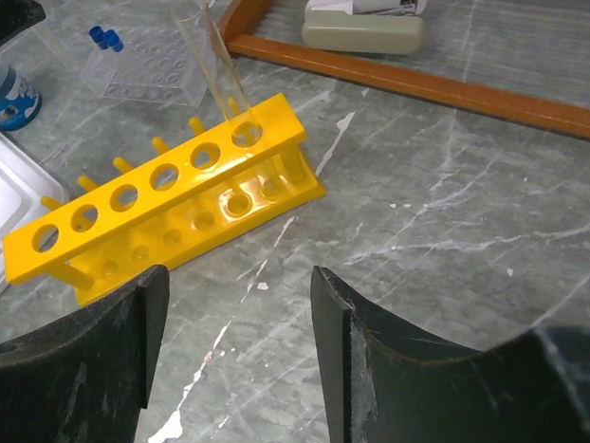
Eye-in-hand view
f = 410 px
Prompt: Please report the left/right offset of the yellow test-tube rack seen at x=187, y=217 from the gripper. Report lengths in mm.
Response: 53 millimetres left

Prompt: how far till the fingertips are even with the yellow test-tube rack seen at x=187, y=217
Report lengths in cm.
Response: about 15 centimetres

